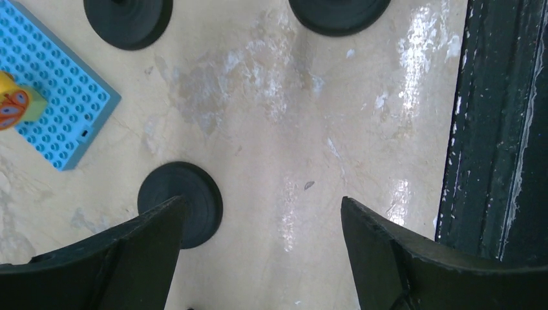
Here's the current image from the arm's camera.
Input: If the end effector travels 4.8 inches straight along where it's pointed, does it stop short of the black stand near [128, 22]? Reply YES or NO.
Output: YES
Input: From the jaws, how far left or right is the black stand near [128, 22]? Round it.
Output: 17 centimetres left
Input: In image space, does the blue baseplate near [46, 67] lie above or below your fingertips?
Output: Above
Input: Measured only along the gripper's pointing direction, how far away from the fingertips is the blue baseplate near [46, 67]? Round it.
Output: Approx. 23 centimetres
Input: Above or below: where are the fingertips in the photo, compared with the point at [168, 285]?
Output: Above
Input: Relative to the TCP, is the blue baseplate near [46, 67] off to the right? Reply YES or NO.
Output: NO
